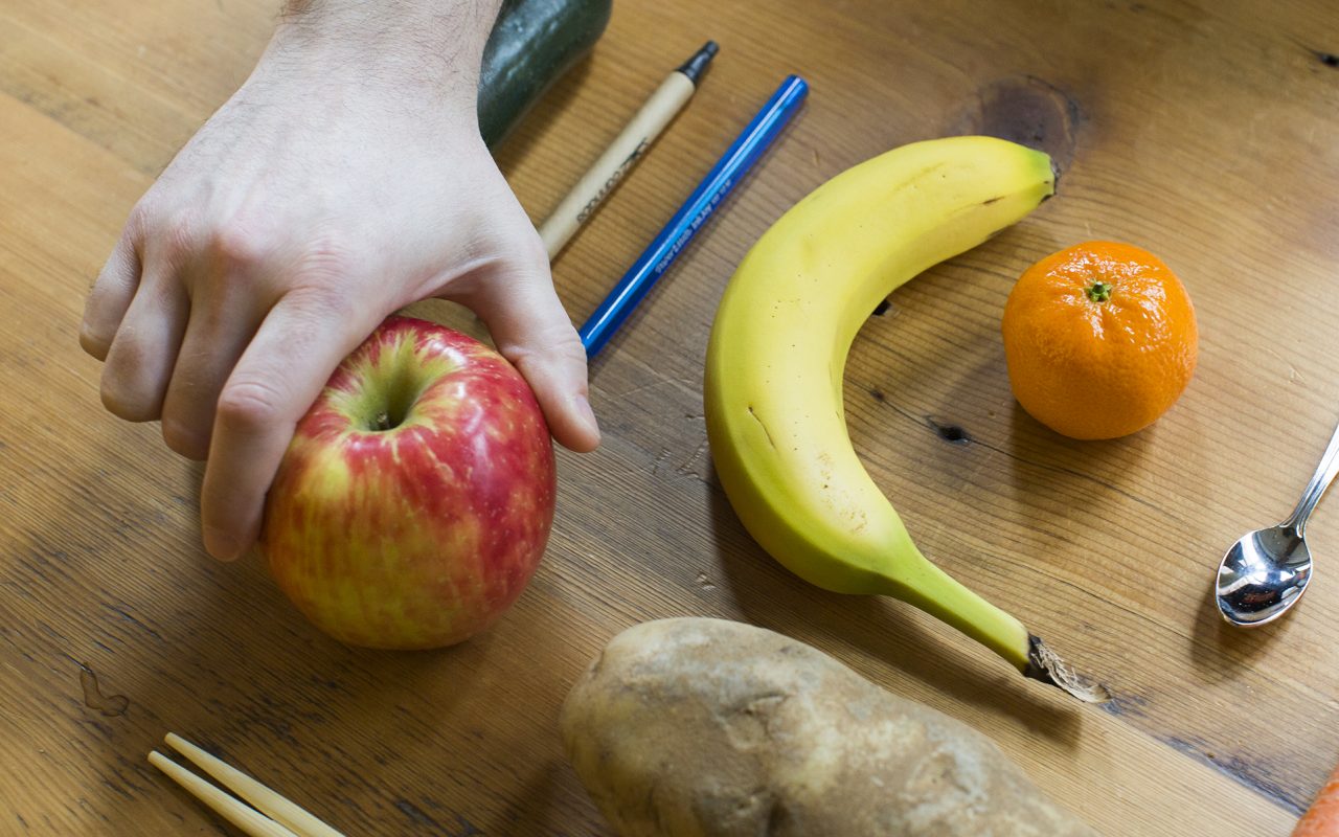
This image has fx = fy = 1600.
[request] Find the true width of the red and yellow apple. Reply in plain English.
[reply] 85 mm or so.
[request] how far is it the blue pen at <694, 215> to the red and yellow apple at <411, 493>
Reply in plain English.
[reply] approx 167 mm
[request] What's the minimum gripper opening that fits around the blue pen? Reply in plain English.
[reply] That'd be about 10 mm.
[request] Not the length, the width: how wide is the yellow banana? Reply in plain English.
[reply] Somewhere near 40 mm.
[request] In the real world, how long is the brown potato? Reply in plain English.
[reply] Best guess, 137 mm.
[request] Let's figure out how wide the spoon bowl at <1263, 577> is. Reply in plain English.
[reply] Best guess: 33 mm.
